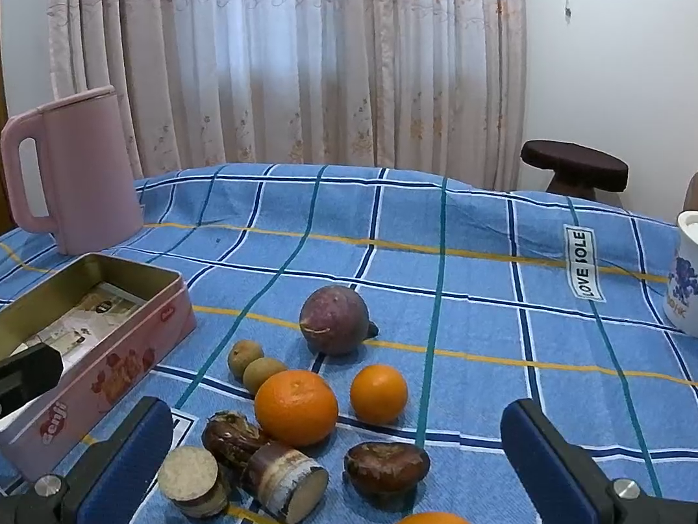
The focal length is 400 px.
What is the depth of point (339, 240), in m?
0.446
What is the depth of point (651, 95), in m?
1.563
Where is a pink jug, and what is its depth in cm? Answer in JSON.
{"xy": [79, 138], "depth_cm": 40.5}
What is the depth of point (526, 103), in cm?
214.2
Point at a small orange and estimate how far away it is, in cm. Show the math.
Location: (296, 406)
Opposite edges: (257, 420), (334, 395)
Span in pixels = √((334 - 257)² + (420 - 395)²) = 81 px
Actual span ≈ 4.5 cm
Distance from the camera = focal length × actual span / span in pixels = 400 × 4.5 / 81 = 22.2 cm
